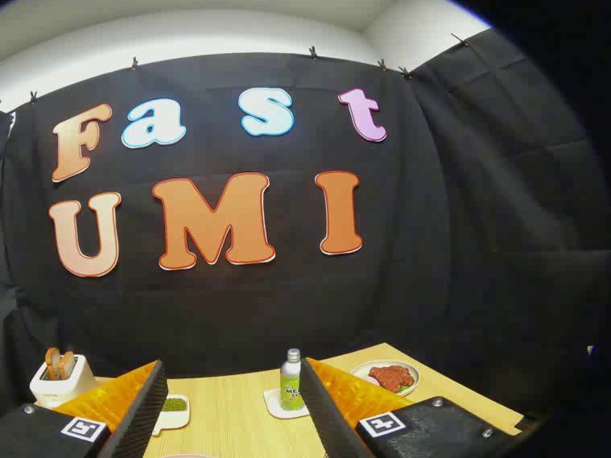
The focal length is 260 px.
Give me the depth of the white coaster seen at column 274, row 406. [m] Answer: 0.476 meters
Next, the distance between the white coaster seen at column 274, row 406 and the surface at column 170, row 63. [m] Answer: 1.254 meters
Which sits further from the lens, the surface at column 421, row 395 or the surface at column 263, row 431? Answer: The surface at column 421, row 395
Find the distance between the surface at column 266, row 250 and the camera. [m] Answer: 0.750 meters
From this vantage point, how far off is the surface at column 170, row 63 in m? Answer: 0.686 meters
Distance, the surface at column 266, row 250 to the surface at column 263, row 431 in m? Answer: 0.547 meters
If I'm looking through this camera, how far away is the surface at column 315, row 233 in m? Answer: 0.803 meters
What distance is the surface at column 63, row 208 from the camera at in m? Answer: 0.572 meters
